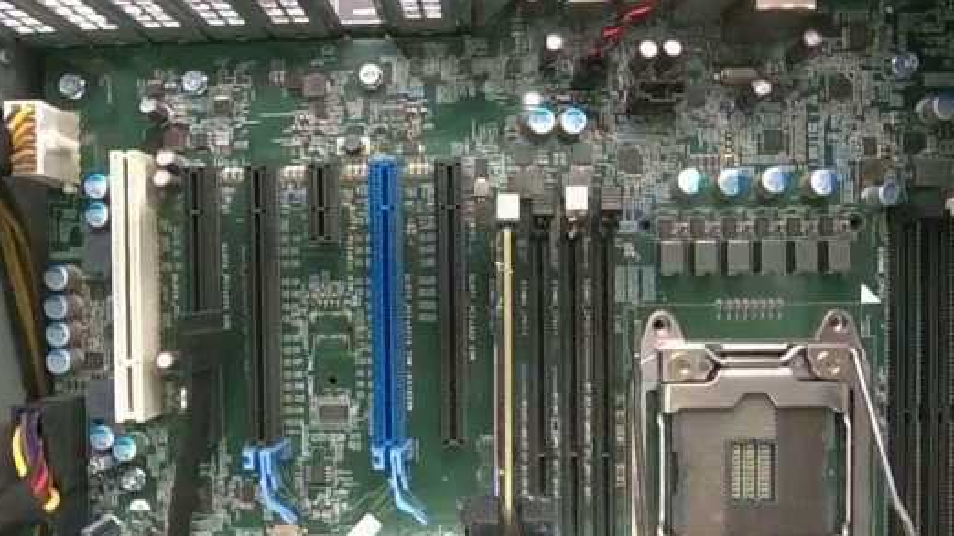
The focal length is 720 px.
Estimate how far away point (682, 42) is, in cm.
23.0
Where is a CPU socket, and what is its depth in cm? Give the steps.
Position in the image: (758, 428)
Edge pixels: (647, 466), (870, 466)
Span in pixels = 870 - 647 = 223 px
Real span ~ 7.1 cm
Distance from the camera = focal length * real span / span in pixels = 720 * 7.1 / 223 = 22.9 cm
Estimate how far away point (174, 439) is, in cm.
24.0
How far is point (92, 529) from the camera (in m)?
0.232
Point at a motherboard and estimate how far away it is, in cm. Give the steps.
Position in the image: (409, 277)
Edge pixels: (62, 336), (891, 308)
Span in pixels = sqrt((891 - 62)**2 + (336 - 308)**2) = 829 px
Real span ~ 26.8 cm
Distance from the camera = focal length * real span / span in pixels = 720 * 26.8 / 829 = 23.3 cm
